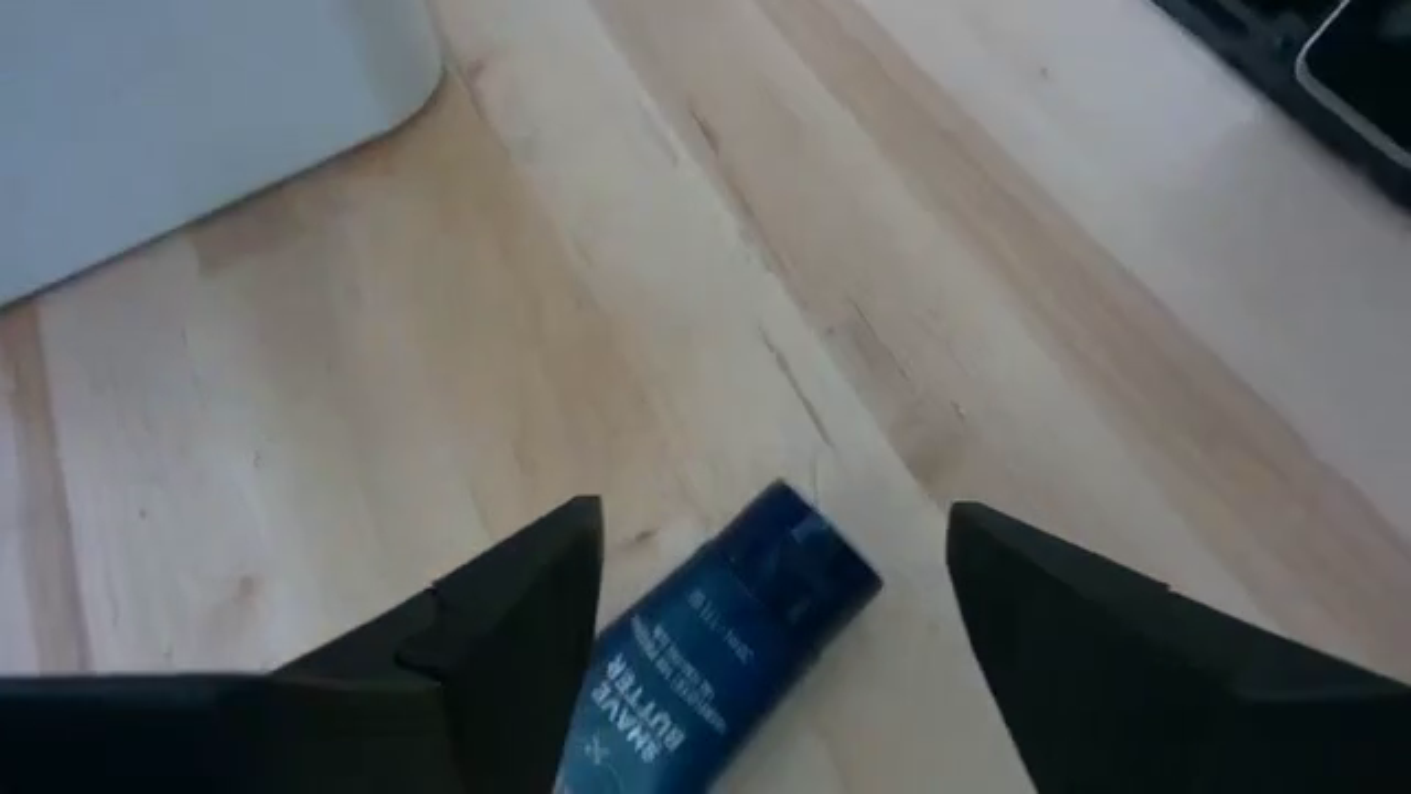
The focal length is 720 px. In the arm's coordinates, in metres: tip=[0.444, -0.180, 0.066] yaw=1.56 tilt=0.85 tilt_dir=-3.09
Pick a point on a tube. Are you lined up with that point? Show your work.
Tube: at (717, 642)
Where the gripper would land, going straight down: (777, 562)
Offset right in the image: about -0.011 m
Offset up in the image: about -0.013 m
Image right, in the arm's axes = (cos(yaw), sin(yaw)) = (cos(1.56), sin(1.56)) = (0.011, 1.000)
Image up, in the arm's axes = (-sin(yaw), cos(yaw)) = (-1.000, 0.011)
Move = offset right * image right + offset up * image up = -0.011 * (0.011, 1.000) + (-0.013) * (-1.000, 0.011) = (0.013, -0.011) m
Goal = tip + move = (0.444, -0.180) + (0.013, -0.011) = (0.457, -0.191) m
Distance to move = sqrt(0.013^2 + (-0.011)^2) = 0.017 m
Lined up (within 0.02 m)? 0.017 < 0.02, so yes
